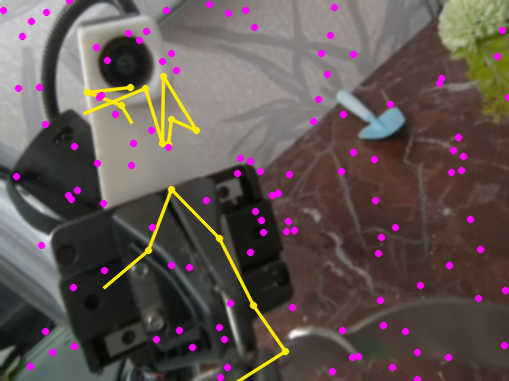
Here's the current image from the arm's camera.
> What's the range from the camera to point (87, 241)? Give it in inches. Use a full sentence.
From the viewpoint of this photo, point (87, 241) is 6.1 inches away.
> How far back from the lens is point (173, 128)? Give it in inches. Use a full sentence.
From the look of it, point (173, 128) is 6.7 inches from the camera.
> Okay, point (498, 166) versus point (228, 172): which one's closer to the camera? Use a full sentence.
Checking point (498, 166) against point (228, 172), the one with less depth is point (228, 172).
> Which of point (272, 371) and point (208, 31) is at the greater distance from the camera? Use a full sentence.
Between point (208, 31) and point (272, 371), the one that lies farther from the camera is point (208, 31).
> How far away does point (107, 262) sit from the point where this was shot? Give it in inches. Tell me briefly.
Point (107, 262) appears at a camera distance of 6.3 inches.
